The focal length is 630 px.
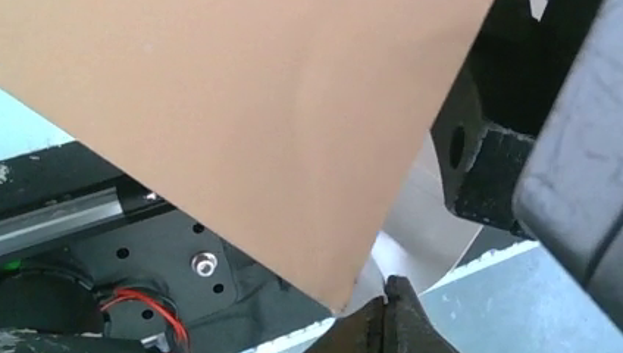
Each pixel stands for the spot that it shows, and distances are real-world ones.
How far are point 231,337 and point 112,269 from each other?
84 mm

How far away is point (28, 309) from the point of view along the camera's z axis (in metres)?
0.293

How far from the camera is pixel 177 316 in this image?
0.367 m

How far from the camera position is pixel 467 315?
0.447 meters

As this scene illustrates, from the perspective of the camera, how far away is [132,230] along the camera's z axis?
0.344m

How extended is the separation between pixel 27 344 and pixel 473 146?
0.637ft

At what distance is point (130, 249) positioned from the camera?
34.7 centimetres

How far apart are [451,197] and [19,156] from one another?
0.897 feet

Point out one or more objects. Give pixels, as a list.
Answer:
- brown outer wall (206, 31)

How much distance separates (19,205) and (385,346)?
287mm

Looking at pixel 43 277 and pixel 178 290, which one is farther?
pixel 178 290

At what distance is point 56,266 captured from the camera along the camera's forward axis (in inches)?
13.02

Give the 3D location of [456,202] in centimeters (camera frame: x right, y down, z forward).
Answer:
(2.5, 0.4, 10.6)

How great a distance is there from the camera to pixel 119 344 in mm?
249

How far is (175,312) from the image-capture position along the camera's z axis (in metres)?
0.369

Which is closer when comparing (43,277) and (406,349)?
(406,349)

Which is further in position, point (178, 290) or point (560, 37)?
point (178, 290)

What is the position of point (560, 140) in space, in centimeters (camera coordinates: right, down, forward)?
(3.1, -0.5, 7.6)
